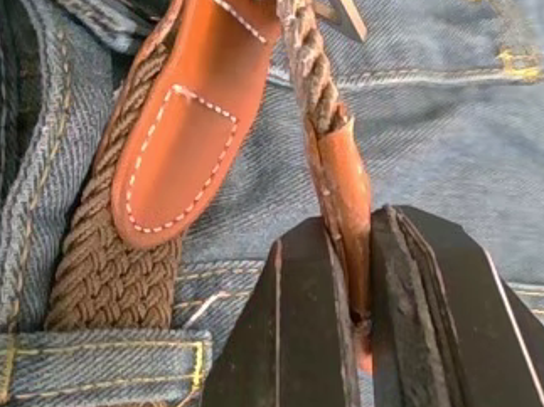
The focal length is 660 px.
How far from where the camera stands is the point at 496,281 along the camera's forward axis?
0.237ft

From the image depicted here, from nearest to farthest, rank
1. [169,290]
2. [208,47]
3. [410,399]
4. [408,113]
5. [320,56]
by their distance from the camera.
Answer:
[410,399] < [320,56] < [208,47] < [169,290] < [408,113]

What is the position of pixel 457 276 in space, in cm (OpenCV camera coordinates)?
(2.0, 0.8, 7.2)

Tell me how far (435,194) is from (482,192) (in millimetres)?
20

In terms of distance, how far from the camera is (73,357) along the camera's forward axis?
11.3 cm

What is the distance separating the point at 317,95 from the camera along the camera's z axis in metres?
0.089

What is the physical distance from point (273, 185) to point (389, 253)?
88 mm

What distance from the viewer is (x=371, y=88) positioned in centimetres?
19.2

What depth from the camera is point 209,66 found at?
0.114 m

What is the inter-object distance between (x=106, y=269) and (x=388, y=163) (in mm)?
100

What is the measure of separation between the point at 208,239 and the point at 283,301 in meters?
0.084

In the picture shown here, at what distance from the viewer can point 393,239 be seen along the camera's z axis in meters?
0.081

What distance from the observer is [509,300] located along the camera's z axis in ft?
0.231

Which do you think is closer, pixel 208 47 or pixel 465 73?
pixel 208 47

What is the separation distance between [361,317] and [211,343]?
0.169 feet

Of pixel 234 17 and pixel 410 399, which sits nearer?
pixel 410 399

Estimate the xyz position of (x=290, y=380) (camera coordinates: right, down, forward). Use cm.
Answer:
(0.2, 1.7, 6.3)

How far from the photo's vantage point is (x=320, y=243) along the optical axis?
0.081 metres

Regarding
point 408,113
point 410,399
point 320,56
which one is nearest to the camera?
point 410,399

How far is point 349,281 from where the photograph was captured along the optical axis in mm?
86

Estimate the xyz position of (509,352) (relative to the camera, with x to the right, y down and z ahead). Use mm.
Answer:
(23, 14, 65)

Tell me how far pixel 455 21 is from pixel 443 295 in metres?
0.165
